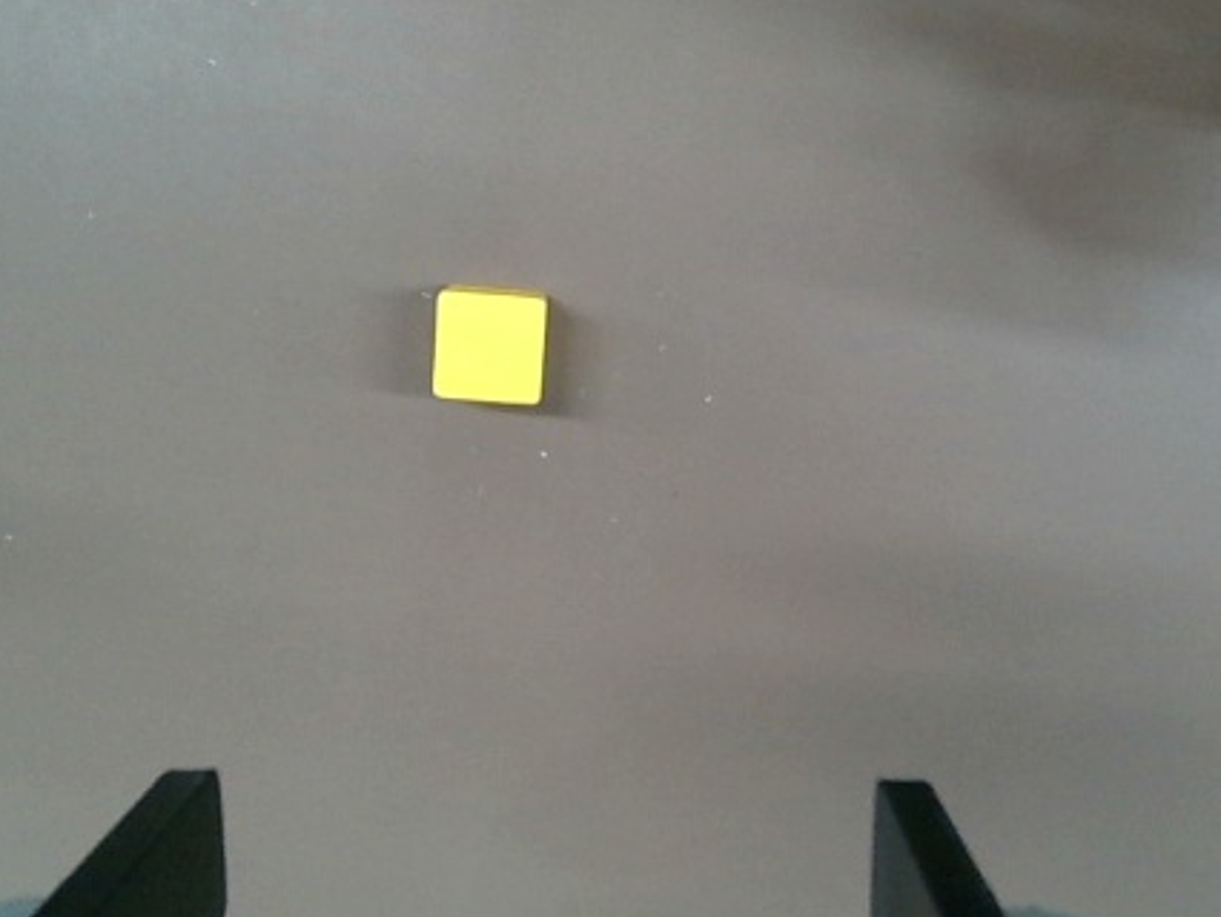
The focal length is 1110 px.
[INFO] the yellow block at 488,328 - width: 0.05 m.
